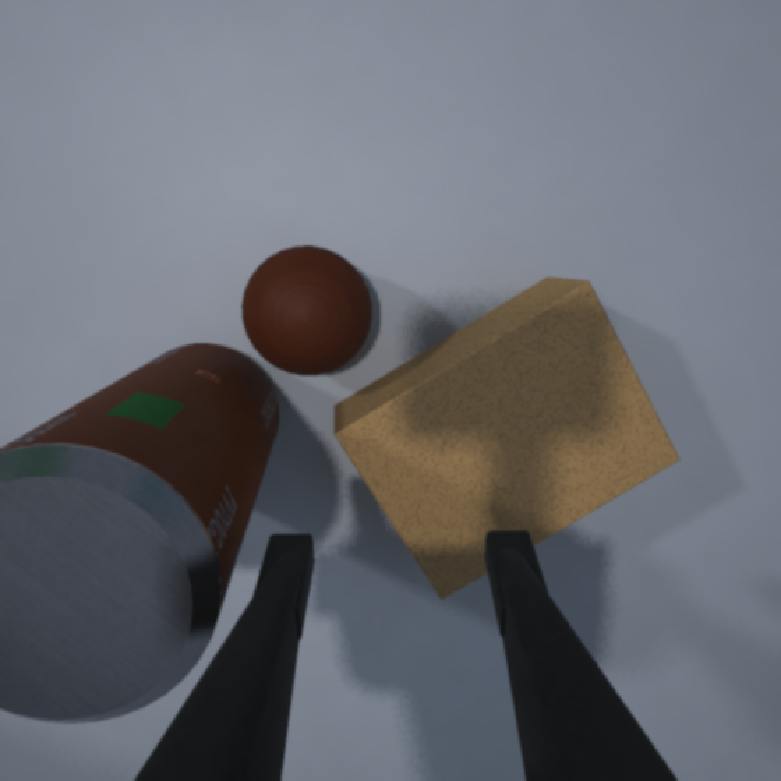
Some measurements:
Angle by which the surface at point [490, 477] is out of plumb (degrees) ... 90
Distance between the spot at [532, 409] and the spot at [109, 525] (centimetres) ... 13.6
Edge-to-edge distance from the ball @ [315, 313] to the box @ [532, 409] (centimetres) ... 1.5
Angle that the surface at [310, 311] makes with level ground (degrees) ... 8
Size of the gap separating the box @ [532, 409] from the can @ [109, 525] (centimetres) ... 2.0
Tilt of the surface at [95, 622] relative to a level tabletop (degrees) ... 0
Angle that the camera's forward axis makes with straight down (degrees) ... 13
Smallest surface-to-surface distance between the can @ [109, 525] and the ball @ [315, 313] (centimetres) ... 0.7
